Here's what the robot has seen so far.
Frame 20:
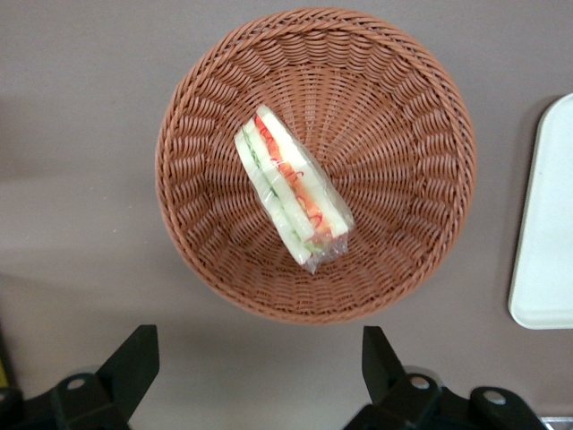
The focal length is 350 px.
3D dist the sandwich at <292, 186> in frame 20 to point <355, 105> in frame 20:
4.8 inches
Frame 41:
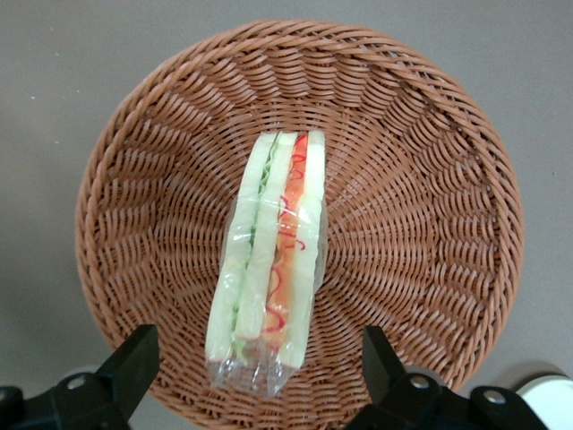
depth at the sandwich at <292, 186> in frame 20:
10.8 inches
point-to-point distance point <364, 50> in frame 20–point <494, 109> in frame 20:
6.1 inches
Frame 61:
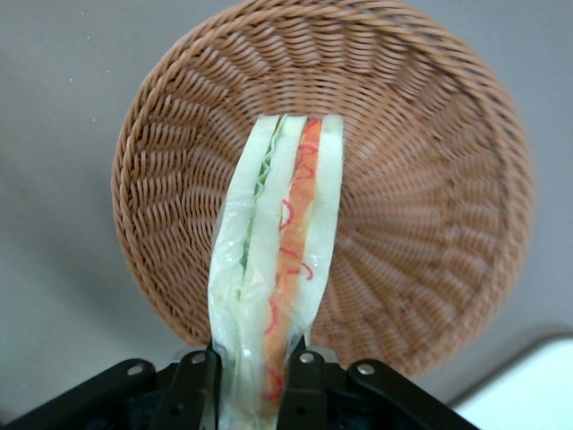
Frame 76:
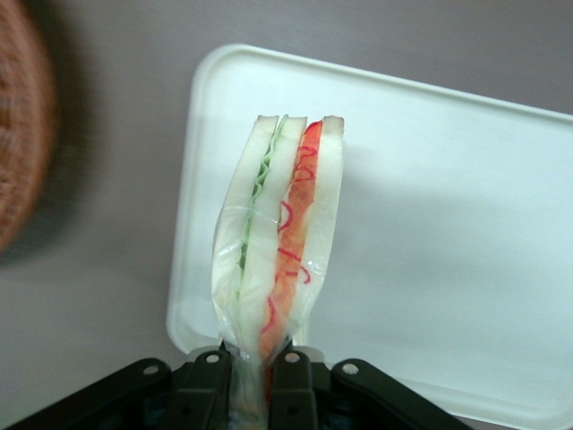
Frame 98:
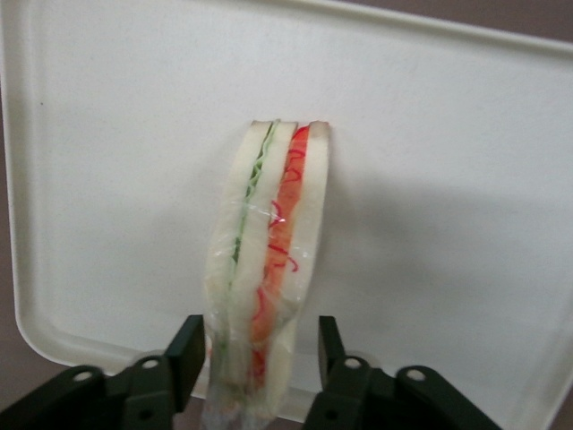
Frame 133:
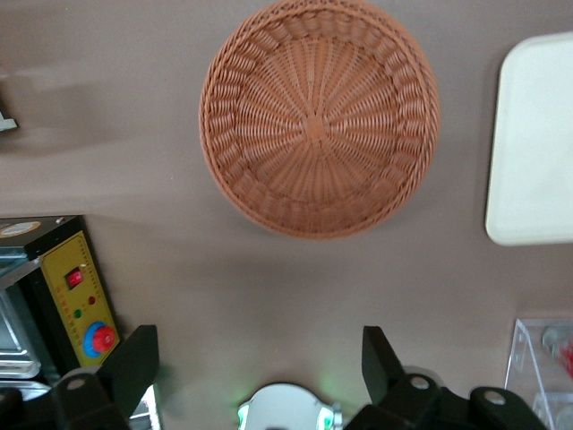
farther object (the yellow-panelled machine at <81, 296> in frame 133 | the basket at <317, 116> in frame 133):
the yellow-panelled machine
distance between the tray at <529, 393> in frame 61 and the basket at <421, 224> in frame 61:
7.8 inches
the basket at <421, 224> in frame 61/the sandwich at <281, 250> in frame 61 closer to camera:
the sandwich
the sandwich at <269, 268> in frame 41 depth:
6.9 inches
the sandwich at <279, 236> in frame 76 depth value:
5.1 inches
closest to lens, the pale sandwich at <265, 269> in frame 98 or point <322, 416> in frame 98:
point <322, 416> in frame 98
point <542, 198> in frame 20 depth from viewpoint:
14.6 inches
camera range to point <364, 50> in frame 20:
11.7 inches
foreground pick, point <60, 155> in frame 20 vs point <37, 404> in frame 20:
point <37, 404> in frame 20
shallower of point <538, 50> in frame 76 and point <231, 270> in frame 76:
point <231, 270> in frame 76
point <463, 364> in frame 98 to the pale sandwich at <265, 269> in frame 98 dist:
6.9 inches
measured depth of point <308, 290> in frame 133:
22.9 inches
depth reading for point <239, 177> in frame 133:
19.1 inches
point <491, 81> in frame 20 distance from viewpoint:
13.4 inches
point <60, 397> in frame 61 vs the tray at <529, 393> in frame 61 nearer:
point <60, 397> in frame 61
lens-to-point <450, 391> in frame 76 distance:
12.7 inches
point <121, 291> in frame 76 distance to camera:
12.5 inches
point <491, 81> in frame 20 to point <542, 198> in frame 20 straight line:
5.5 inches
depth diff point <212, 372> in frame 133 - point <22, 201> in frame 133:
4.0 inches
